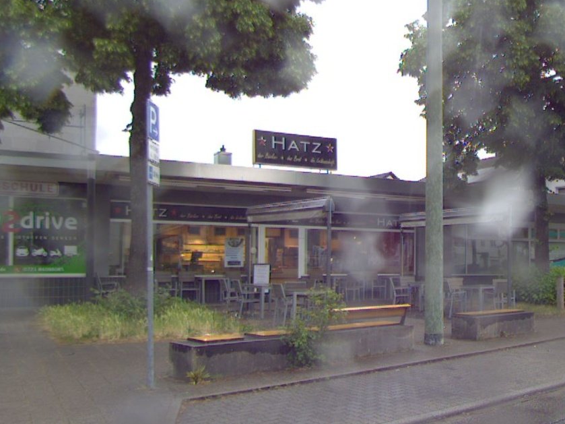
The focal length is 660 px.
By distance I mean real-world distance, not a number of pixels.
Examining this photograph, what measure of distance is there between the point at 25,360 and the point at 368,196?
15.1m

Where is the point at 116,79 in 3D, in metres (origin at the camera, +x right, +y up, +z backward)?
(-2.80, 2.19, -12.22)

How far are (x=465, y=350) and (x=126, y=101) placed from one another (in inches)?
342

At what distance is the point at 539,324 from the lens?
42.6 ft

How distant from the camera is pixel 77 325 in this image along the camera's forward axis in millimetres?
12817

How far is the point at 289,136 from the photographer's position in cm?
2088

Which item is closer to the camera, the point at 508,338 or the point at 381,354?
the point at 381,354

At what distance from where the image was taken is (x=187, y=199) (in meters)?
20.8

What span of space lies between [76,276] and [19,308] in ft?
8.03

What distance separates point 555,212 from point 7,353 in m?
22.6

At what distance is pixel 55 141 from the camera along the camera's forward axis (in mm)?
19112

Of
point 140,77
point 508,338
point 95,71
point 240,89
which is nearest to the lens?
point 508,338

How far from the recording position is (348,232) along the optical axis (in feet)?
93.4

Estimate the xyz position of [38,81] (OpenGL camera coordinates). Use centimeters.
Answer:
(-411, 214, -1238)

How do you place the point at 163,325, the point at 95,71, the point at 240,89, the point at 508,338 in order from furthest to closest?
the point at 240,89 → the point at 163,325 → the point at 95,71 → the point at 508,338

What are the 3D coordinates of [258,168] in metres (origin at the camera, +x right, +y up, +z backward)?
(-0.62, 1.22, -20.10)

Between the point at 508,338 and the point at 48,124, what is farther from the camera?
the point at 48,124

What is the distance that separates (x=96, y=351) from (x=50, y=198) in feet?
45.0

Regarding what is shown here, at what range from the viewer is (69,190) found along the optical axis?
63.9 ft

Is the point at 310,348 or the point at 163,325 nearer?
the point at 310,348

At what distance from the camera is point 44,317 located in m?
13.7

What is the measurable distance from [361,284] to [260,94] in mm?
9677

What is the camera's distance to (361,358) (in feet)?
31.5
